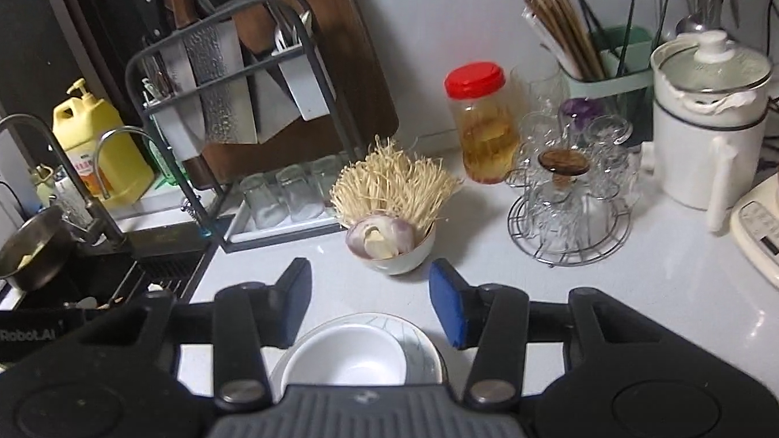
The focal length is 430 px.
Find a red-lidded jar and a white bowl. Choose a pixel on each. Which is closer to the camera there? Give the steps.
Red-lidded jar: pixel (475, 86), depth: about 59.1 cm
White bowl: pixel (395, 266), depth: about 50.6 cm
Depths: 50.6 < 59.1
Answer: white bowl
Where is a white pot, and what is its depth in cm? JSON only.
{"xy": [705, 167], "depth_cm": 39.6}
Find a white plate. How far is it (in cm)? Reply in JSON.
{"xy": [424, 362], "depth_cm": 37.5}
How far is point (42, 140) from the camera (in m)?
1.040
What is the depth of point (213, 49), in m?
0.537
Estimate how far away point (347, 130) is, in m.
0.614
